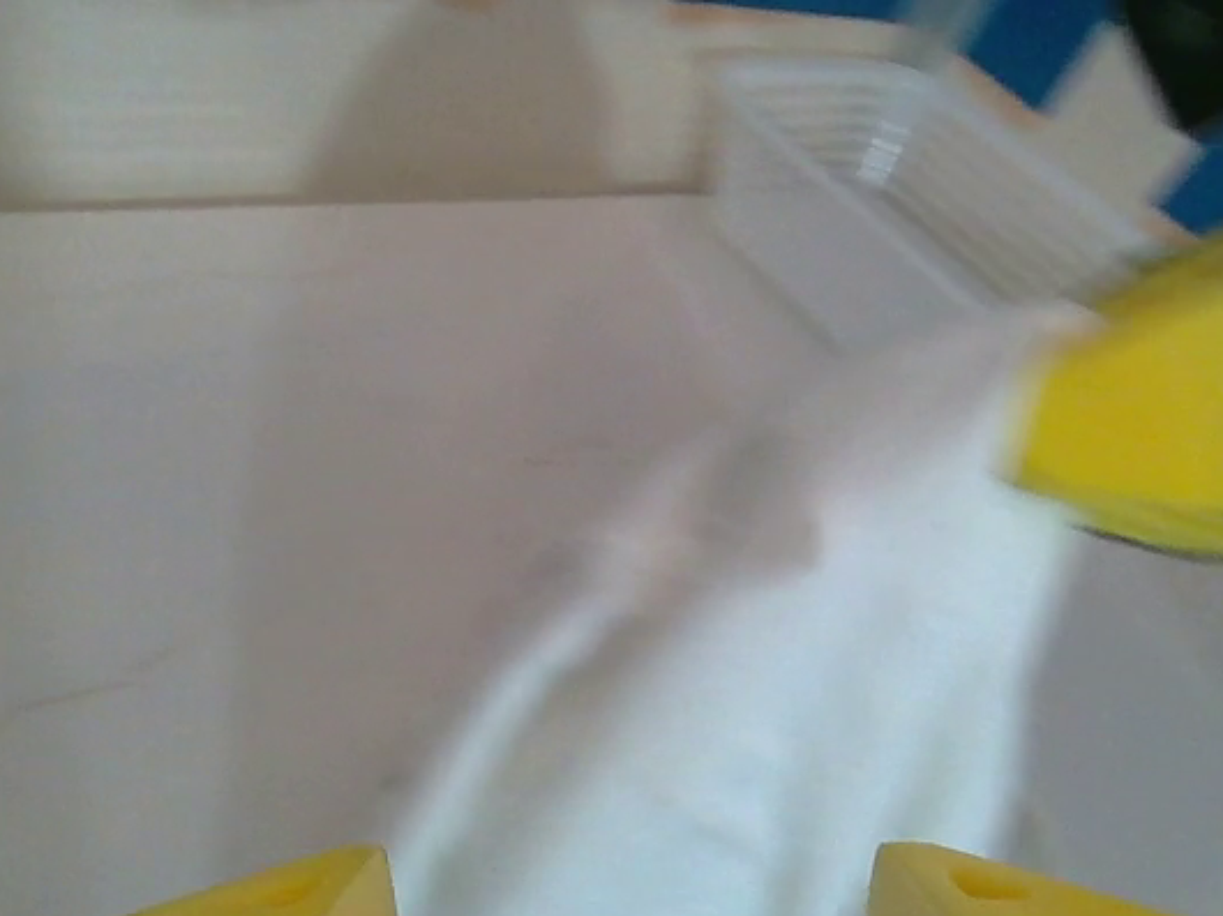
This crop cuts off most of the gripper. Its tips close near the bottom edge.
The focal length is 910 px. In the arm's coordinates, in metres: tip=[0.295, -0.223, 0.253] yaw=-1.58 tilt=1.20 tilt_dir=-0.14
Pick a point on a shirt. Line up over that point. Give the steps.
Shirt: pixel (801, 693)
Spot straight below the gripper: below the picture
Error right in the picture ≈ 0.041 m
Error up in the picture ≈ 0.049 m
Picture right, in the arm's axes = (cos(yaw), sin(yaw)) = (cos(-1.58), sin(-1.58)) = (-0.009, -1.000)
Picture up, in the arm's axes = (-sin(yaw), cos(yaw)) = (1.000, -0.009)
Move = error right × picture right + error up × picture up = 0.041 × (-0.009, -1.000) + 0.049 × (1.000, -0.009) = (0.049, -0.041) m
New position = tip + move = (0.295, -0.223) + (0.049, -0.041) = (0.344, -0.264) m
Length of the move = √(0.049² + (-0.041)²) = 0.064 m
Lined up before the move (within 0.02 m)? 0.064 ≥ 0.02, so no
